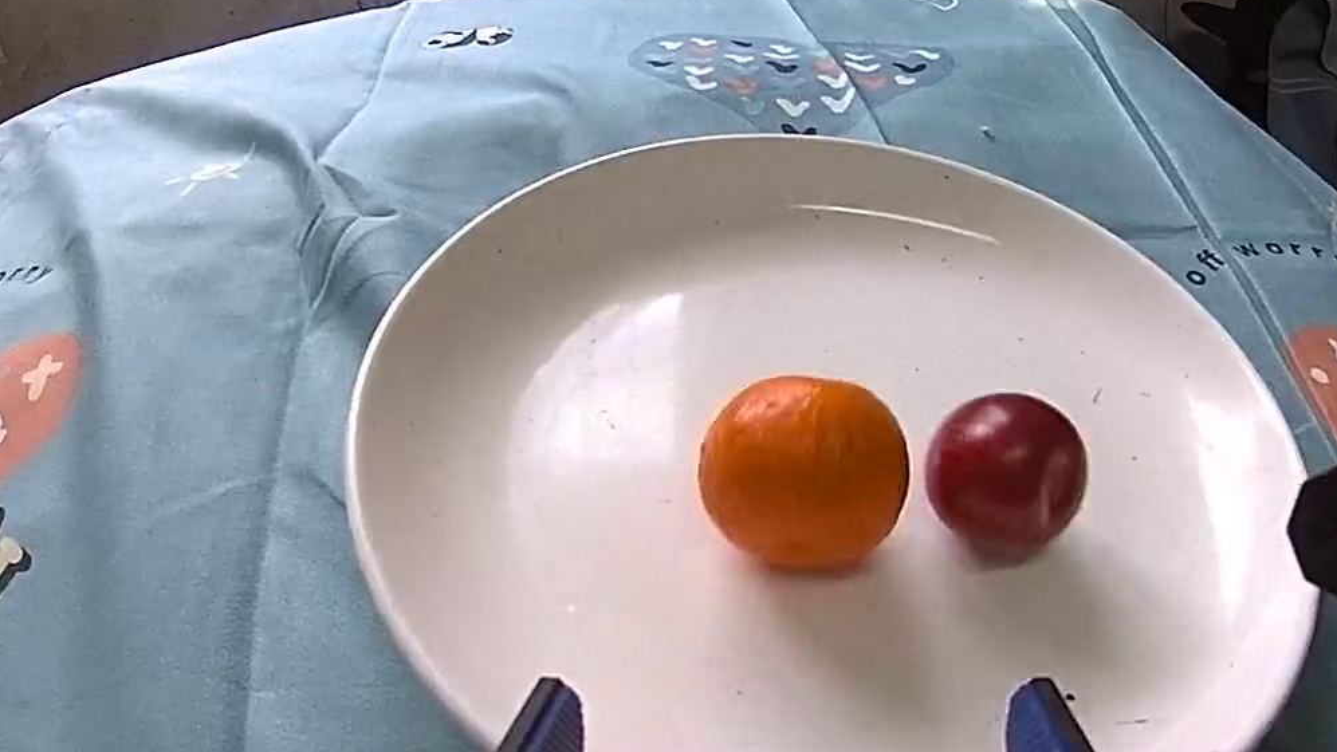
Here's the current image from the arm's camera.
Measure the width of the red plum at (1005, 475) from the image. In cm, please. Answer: approx. 3.8 cm
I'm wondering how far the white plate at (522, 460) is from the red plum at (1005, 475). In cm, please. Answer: approx. 12.0 cm
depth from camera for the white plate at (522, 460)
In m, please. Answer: approx. 0.205 m
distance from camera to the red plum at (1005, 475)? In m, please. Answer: approx. 0.181 m
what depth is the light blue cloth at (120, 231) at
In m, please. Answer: approx. 0.241 m
